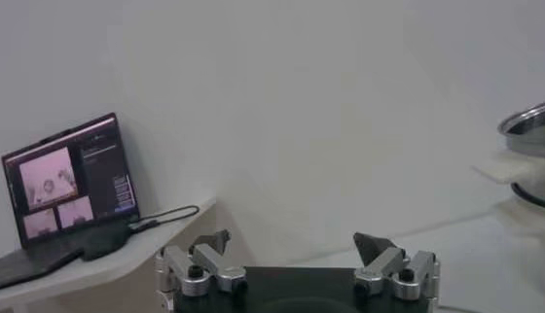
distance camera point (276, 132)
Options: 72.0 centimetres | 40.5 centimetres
72.0 centimetres
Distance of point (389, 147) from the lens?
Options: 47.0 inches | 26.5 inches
26.5 inches
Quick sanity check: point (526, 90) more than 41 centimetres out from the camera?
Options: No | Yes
Yes
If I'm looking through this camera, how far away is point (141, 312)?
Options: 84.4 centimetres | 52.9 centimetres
84.4 centimetres
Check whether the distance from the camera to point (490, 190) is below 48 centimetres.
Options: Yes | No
No
